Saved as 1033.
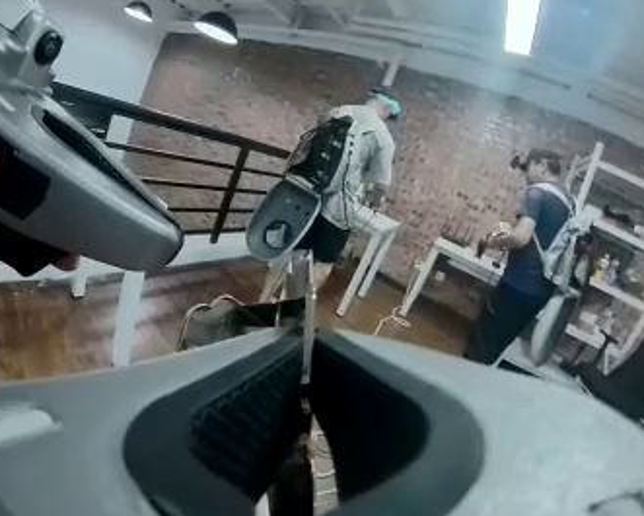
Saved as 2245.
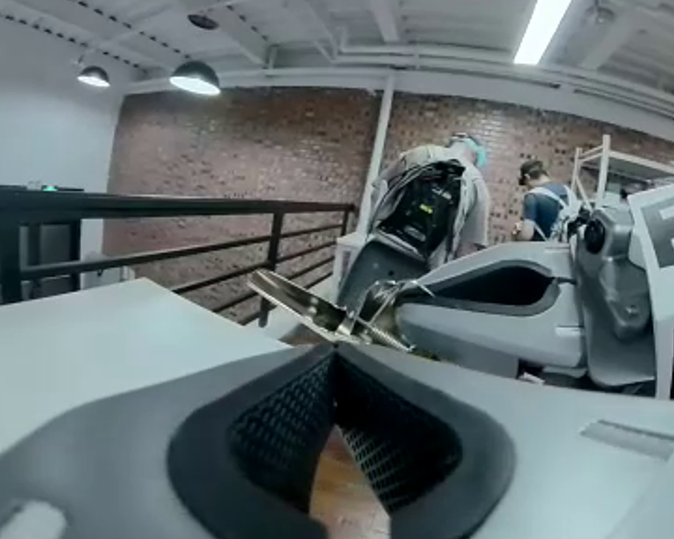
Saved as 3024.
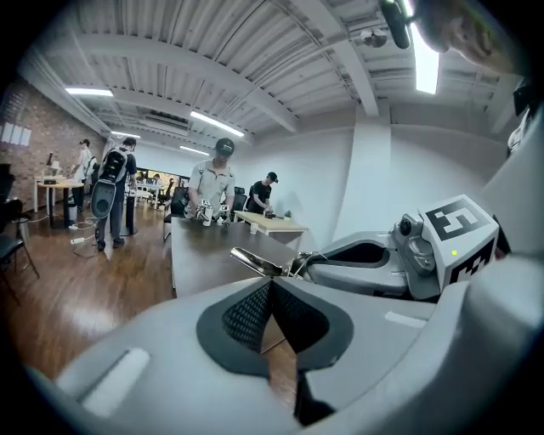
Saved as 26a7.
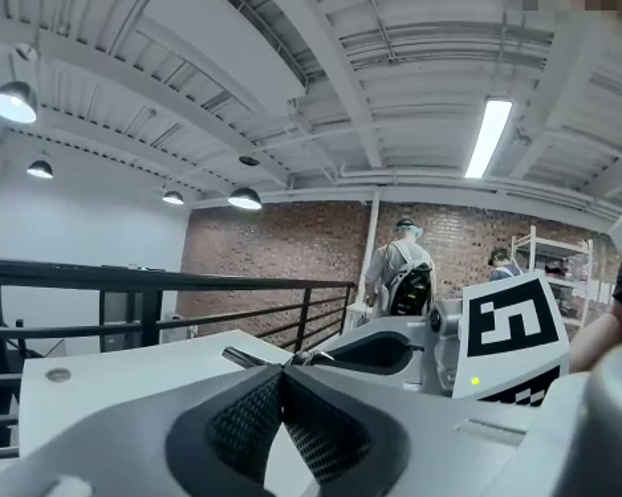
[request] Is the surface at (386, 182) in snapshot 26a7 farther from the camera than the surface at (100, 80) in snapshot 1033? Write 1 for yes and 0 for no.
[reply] 0
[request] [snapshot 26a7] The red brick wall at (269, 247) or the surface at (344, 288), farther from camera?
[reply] red brick wall at (269, 247)
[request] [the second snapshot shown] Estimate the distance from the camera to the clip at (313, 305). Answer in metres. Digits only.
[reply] 0.18
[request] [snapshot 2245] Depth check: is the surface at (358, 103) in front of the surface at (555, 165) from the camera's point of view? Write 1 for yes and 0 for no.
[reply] 0
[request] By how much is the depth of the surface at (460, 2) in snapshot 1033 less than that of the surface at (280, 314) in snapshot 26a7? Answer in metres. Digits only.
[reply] 1.83
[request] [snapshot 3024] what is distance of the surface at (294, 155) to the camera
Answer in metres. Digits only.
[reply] 2.60
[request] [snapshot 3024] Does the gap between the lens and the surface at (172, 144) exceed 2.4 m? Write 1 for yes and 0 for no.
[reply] 1
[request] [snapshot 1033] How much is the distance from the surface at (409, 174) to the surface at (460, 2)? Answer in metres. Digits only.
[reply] 1.82
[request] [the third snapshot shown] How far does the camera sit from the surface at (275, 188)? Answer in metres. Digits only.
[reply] 2.95
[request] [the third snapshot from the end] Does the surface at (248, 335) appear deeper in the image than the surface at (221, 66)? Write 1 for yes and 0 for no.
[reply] 0
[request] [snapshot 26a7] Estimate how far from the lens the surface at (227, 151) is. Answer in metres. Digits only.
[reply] 3.24
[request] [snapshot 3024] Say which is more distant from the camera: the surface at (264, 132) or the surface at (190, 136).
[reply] surface at (190, 136)
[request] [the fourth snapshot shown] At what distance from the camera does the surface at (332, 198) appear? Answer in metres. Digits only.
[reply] 3.54
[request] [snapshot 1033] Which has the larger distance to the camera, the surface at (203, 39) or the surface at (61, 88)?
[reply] surface at (203, 39)
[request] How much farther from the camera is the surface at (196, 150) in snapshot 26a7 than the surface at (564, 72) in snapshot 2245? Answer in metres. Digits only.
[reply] 1.51
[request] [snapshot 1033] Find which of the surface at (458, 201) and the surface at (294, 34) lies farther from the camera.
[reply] surface at (294, 34)
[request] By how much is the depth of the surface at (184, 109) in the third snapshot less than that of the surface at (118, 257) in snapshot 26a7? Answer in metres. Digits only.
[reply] 1.37
